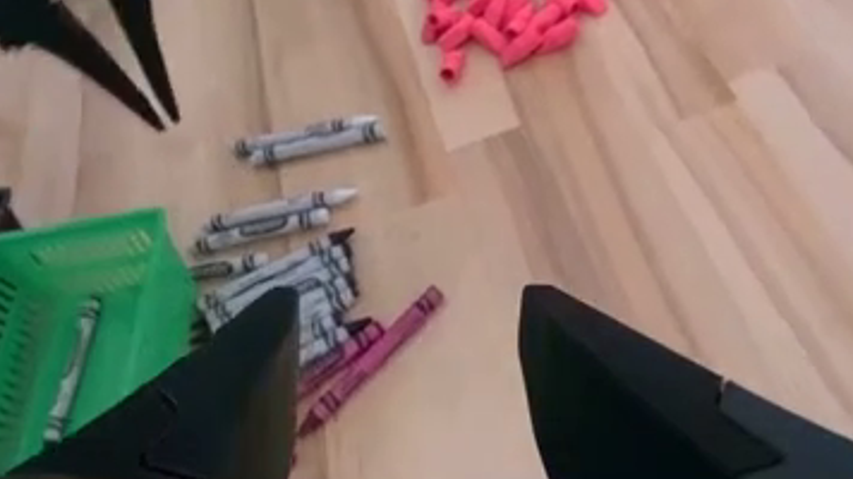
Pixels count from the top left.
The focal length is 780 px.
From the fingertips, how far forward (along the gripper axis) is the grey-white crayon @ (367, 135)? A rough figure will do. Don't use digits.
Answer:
Three hundred sixteen millimetres
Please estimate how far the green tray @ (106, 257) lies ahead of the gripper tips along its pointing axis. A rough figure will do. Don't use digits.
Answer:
Two hundred seventy-three millimetres
